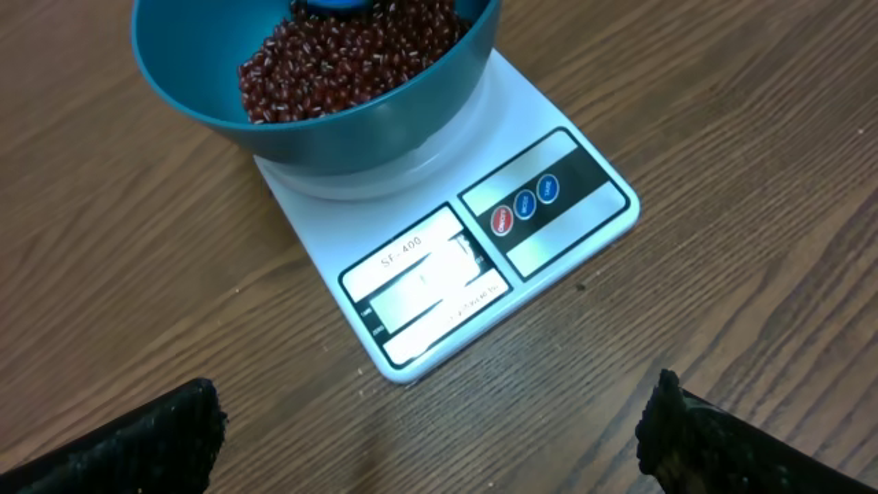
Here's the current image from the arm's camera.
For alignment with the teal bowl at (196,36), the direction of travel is left.
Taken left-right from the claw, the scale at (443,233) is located 0.2cm to the right.
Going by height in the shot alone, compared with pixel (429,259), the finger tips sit lower.
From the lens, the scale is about 22.3cm away.
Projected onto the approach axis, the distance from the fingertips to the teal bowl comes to 17.7cm.
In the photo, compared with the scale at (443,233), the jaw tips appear lower.
